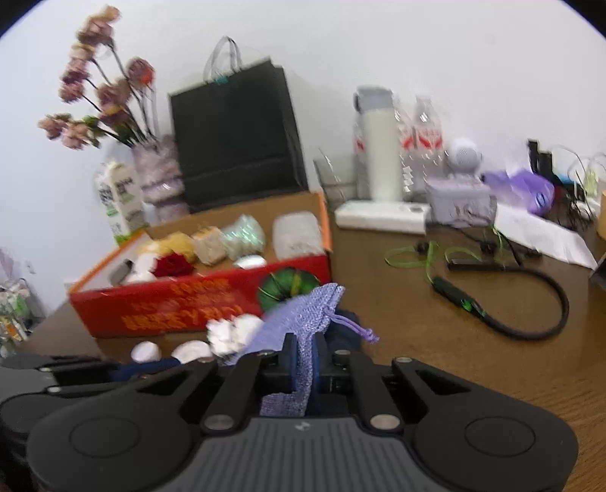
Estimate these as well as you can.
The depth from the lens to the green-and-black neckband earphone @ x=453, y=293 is 25 cm.
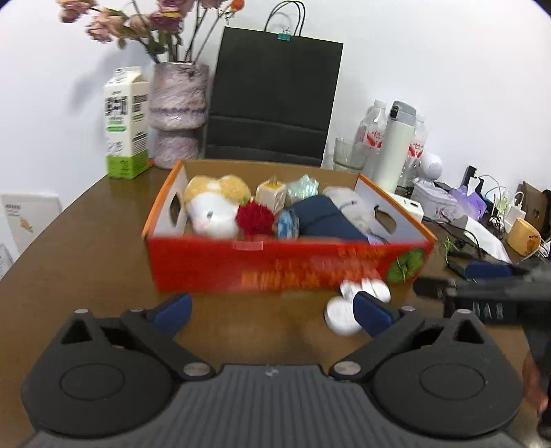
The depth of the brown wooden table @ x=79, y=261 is 26 cm.
